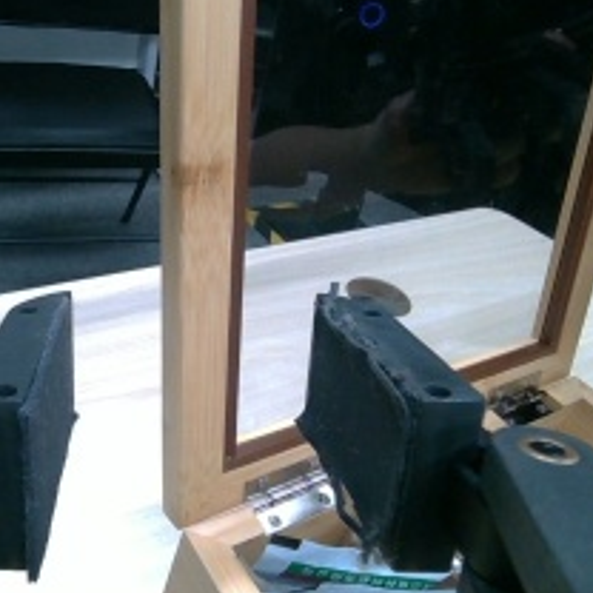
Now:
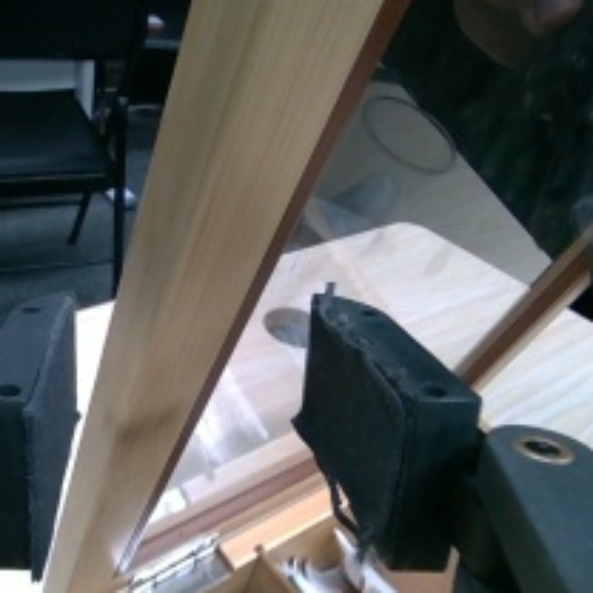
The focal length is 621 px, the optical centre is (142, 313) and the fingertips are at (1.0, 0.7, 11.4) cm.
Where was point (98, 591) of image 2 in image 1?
[216, 506]
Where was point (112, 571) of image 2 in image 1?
[228, 489]
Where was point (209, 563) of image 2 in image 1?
[322, 489]
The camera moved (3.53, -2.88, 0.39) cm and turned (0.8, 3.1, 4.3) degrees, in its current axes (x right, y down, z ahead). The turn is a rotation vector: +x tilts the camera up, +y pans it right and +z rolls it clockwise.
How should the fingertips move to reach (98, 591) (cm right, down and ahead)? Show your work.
In image 1: (216, 506)
Lens distortion: small
Corrected for the turn = (216, 506) rotated by (-0.8, -3.1, -4.3) degrees = (197, 510)
Parallax in x = 197 - 98 = 99 px
Pixels from centre = 197 - 142 = 55 px
Depth = (focal length × move right - pixels from centre × move ahead) / parallax = (621 × 3.53 - 55 × 0.39) / 99 = (2192.13 - 21.45) / 99 = 2170.68 / 99 = 21.9 cm
Right of the camera = (x - centre x) × depth / focal length = (98 - 142) × 21.9 / 621 = -1.6 cm
Down from the camera = (y - centre y) × depth / focal length = (591 - 313) × 21.9 / 621 = 9.8 cm
Offset = (right, down, depth) - fingertips = (-1.6, 9.8, 21.9) - (1.0, 0.7, 11.4) = (-2.6, 9.1, 10.5) cm
Between the fingers? no
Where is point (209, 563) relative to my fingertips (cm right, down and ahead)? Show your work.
In image 1: (322, 489)
Lens distortion: small
Corrected for the turn = (322, 489) rotated by (-0.8, -3.1, -4.3) degrees = (300, 483)
Parallax in x = 300 - 209 = 91 px
Pixels from centre = 300 - 142 = 158 px
Depth = (focal length × move right - pixels from centre × move ahead) / parallax = (621 × 3.53 - 158 × 0.39) / 91 = (2192.13 - 61.62) / 91 = 2130.51 / 91 = 23.4 cm
Right of the camera = (x - centre x) × depth / focal length = (209 - 142) × 23.4 / 621 = 2.5 cm
Down from the camera = (y - centre y) × depth / focal length = (563 - 313) × 23.4 / 621 = 9.4 cm
Offset = (right, down, depth) - fingertips = (2.5, 9.4, 23.4) - (1.0, 0.7, 11.4) = (1.5, 8.7, 12.0) cm
Between the fingers? no
